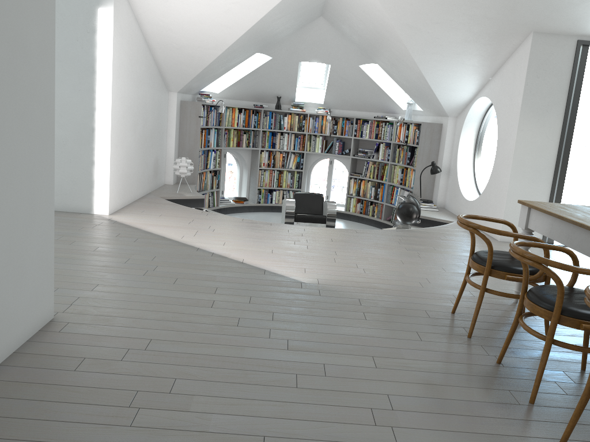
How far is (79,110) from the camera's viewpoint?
5535mm

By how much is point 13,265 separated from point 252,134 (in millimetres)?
7668

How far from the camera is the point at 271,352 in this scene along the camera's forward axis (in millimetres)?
2794

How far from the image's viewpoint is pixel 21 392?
2219mm

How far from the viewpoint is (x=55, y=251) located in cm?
424

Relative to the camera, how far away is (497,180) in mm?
6403

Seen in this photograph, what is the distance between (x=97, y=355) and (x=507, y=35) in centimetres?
551

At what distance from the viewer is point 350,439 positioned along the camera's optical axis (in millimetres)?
2095

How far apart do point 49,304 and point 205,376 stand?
3.58 ft

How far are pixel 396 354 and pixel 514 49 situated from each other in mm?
4741

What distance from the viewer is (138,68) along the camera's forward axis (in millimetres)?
6380

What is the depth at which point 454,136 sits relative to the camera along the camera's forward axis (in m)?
8.21

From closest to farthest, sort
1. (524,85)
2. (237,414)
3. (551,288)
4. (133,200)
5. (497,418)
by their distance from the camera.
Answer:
(237,414) → (497,418) → (551,288) → (524,85) → (133,200)

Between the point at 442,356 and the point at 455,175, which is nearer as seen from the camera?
the point at 442,356

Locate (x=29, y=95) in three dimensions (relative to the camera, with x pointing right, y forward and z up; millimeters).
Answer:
(-1299, 2501, 539)

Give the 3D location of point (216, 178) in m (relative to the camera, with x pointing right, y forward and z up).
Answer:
(-1.44, 9.42, 0.51)

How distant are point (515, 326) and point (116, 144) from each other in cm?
460

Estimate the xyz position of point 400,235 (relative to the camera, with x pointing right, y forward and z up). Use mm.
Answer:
(1246, 6051, -349)

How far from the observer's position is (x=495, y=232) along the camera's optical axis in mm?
3075

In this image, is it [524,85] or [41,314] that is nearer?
[41,314]

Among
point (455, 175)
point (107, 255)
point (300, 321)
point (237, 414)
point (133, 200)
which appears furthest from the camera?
point (455, 175)

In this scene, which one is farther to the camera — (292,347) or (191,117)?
(191,117)

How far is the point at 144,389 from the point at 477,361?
1.82m
